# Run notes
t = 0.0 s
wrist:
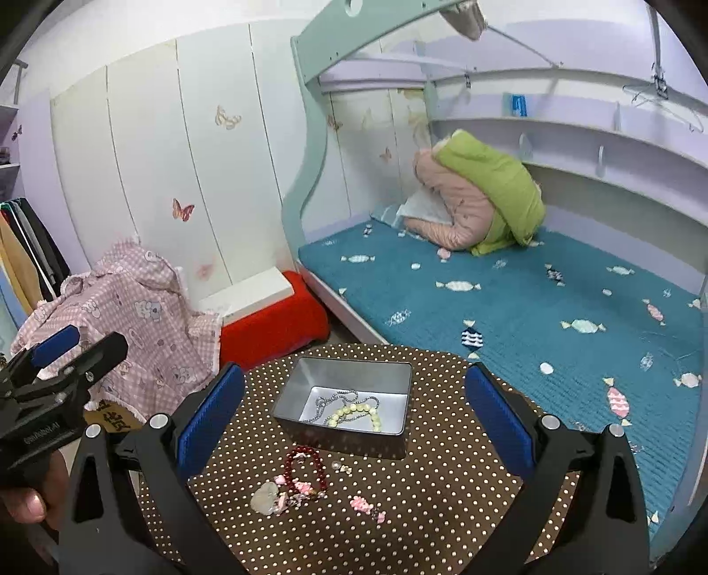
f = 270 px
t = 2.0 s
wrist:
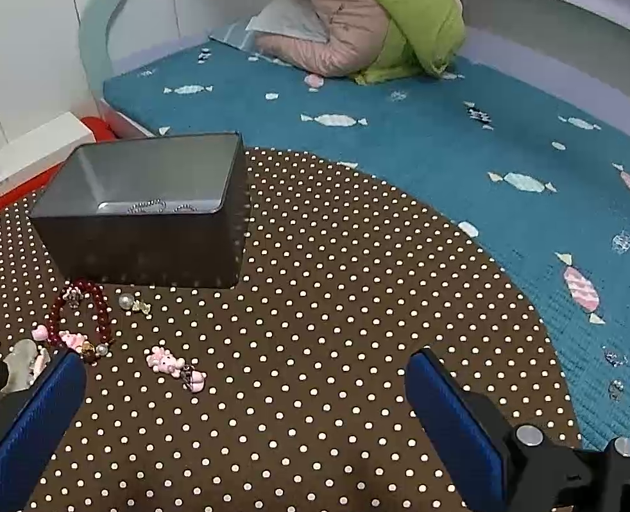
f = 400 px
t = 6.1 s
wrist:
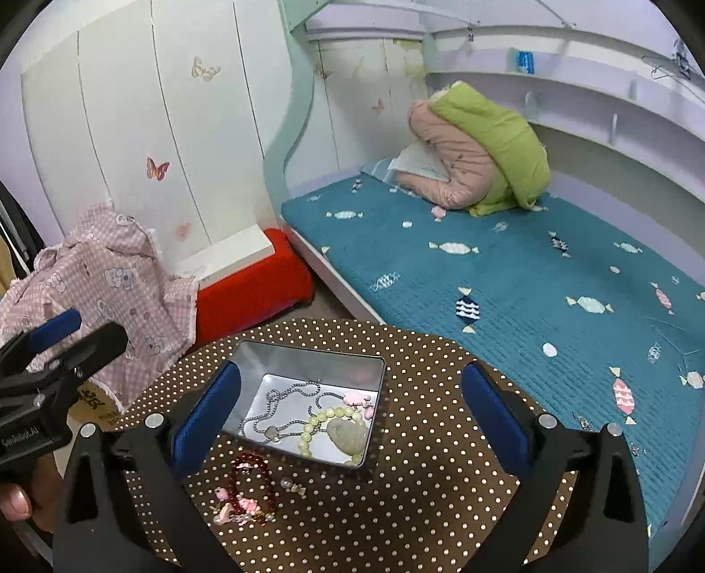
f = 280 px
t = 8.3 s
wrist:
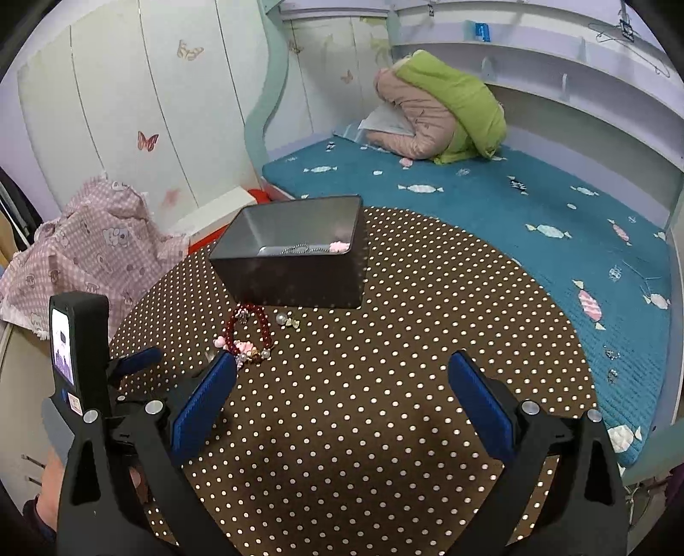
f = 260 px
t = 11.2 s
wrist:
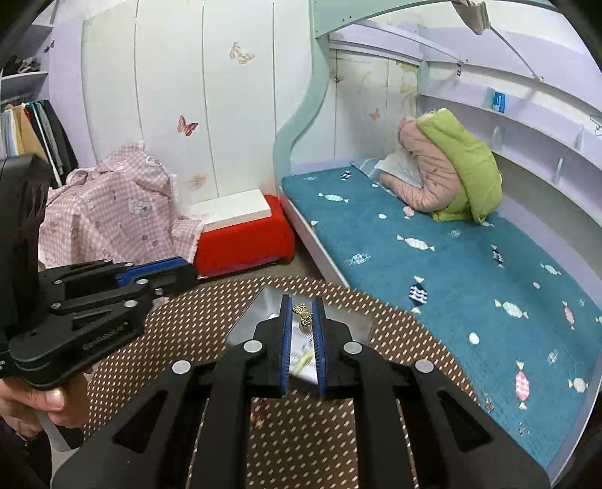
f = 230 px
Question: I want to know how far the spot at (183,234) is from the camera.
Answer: 109.1 centimetres

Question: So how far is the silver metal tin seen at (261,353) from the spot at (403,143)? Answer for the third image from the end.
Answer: 166.5 centimetres

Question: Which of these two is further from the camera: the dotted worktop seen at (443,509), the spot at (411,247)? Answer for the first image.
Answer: The spot at (411,247)

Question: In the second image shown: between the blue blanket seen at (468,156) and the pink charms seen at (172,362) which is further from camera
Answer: The blue blanket

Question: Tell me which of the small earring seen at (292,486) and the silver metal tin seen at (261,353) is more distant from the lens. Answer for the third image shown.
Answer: The silver metal tin

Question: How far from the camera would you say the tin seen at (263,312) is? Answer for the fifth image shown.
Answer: 26.0 centimetres

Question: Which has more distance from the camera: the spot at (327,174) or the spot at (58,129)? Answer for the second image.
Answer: The spot at (58,129)

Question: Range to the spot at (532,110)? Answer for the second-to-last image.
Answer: 89.6 centimetres

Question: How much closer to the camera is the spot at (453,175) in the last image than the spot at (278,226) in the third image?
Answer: 55.4 centimetres

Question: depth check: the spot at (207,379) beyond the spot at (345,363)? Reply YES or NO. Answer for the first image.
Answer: YES

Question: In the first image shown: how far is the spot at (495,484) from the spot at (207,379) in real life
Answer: 115.2 centimetres

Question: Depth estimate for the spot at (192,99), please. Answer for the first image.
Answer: 92.2 centimetres

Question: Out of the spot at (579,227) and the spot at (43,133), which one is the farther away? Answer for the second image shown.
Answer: The spot at (43,133)

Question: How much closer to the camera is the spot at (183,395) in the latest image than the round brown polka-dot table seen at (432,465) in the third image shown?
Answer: 14.6 centimetres

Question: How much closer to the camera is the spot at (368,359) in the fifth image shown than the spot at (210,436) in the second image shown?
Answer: 12.3 centimetres

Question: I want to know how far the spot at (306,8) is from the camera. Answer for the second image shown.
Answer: 115.6 centimetres

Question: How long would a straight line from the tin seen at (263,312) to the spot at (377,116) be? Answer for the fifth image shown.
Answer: 162.0 centimetres

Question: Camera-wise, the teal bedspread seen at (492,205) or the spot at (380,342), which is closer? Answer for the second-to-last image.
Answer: The spot at (380,342)

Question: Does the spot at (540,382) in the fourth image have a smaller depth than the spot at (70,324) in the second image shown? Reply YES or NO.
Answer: YES

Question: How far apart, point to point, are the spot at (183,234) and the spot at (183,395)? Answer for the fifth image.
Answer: 119.0 centimetres

